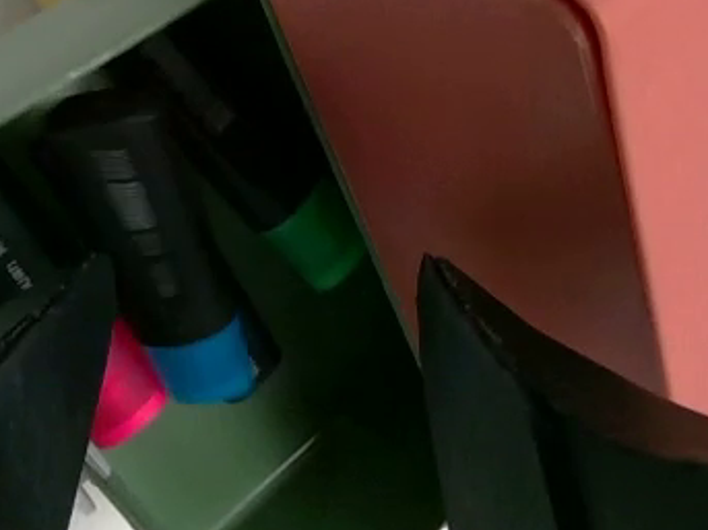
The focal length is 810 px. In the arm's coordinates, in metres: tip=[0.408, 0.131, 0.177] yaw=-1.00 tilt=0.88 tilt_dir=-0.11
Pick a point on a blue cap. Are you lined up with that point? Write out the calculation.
Blue cap: at (211, 370)
Where the gripper would land if lowered straight down: (138, 212)
Error right in the picture: about 0.016 m
Error up in the picture: about -0.044 m
Picture right, in the arm's axes = (cos(yaw), sin(yaw)) = (cos(-1.00), sin(-1.00)) = (0.540, -0.841)
Picture up, in the arm's axes = (-sin(yaw), cos(yaw)) = (0.841, 0.540)
Move = error right * picture right + error up * picture up = 0.016 * (0.540, -0.841) + (-0.044) * (0.841, 0.540) = (-0.028, -0.037) m
Target = tip + move = (0.408, 0.131) + (-0.028, -0.037) = (0.380, 0.094) m
Distance to move = sqrt((-0.028)^2 + (-0.037)^2) = 0.046 m
Lined up (within 0.02 m)? 0.046 >= 0.02, so no
